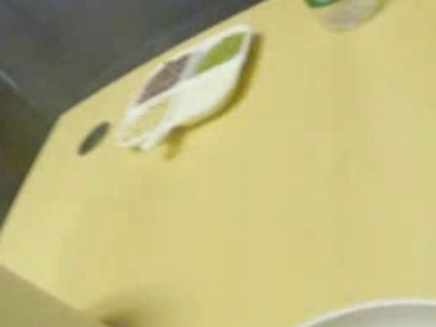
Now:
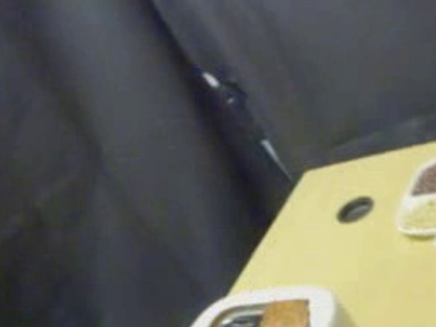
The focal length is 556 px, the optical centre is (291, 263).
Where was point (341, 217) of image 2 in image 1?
[82, 150]
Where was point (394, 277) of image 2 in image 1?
[118, 197]
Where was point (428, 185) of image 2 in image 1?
[151, 91]
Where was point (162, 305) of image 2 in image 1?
out of view
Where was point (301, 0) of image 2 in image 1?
out of view
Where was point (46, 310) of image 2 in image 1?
out of view
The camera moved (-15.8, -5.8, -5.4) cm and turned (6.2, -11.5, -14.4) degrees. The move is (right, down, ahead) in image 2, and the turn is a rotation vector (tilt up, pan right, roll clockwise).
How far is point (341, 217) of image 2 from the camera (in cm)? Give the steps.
In image 1: (82, 150)
Lens distortion: too large to triangulate
Estimated depth ≈ 77.0 cm
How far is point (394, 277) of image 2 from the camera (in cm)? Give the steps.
In image 1: (118, 197)
Lens distortion: too large to triangulate
Estimated depth ≈ 60.6 cm
